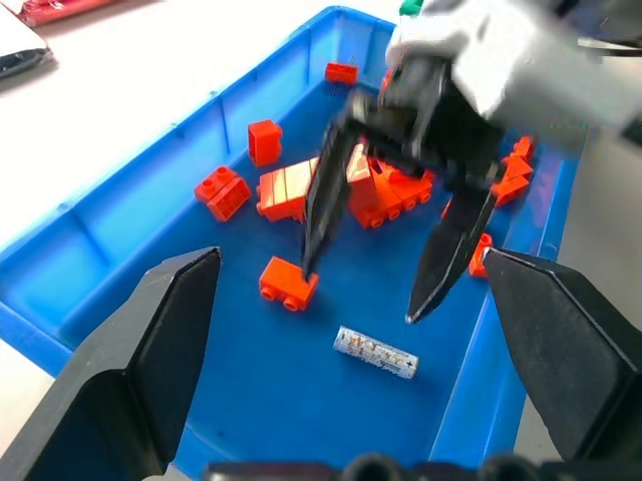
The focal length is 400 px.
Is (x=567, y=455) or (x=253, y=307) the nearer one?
(x=567, y=455)

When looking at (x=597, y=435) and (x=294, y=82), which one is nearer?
(x=597, y=435)

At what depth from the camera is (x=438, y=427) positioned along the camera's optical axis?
0.186 m

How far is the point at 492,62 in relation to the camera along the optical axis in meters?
0.101

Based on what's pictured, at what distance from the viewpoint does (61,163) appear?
26.3cm

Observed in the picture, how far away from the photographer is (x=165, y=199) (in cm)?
23.2

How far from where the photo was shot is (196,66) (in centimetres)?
34.6

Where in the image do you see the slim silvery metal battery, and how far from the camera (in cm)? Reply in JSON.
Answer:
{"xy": [374, 353], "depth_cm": 19.8}

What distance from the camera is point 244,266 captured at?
9.08 inches

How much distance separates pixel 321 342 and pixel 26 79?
326 mm

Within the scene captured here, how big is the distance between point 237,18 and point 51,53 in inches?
6.99

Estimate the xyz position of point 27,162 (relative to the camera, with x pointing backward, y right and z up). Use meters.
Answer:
(-0.262, -0.200, 0.055)

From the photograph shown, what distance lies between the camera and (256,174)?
272mm

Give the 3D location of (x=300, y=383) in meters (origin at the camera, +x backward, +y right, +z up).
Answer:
(-0.195, -0.010, -0.070)

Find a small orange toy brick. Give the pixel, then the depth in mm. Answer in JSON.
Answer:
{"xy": [288, 284], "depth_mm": 211}

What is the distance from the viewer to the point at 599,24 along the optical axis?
12.2 cm

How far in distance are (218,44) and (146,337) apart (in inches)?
14.84

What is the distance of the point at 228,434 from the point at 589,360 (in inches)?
6.35

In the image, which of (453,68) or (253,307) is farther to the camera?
(253,307)
